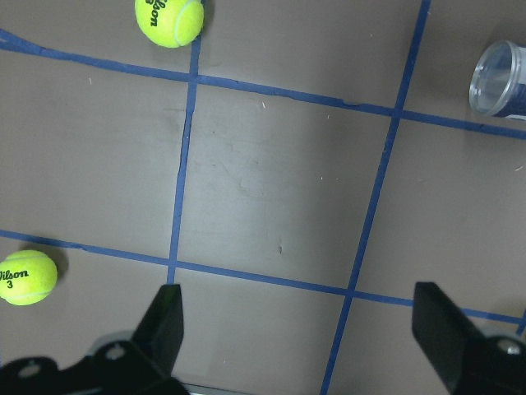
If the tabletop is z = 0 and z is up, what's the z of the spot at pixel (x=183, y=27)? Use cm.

5.0 centimetres.

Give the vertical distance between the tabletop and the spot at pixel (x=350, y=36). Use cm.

0.0 centimetres.

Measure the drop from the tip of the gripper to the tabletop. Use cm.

31.9 centimetres.

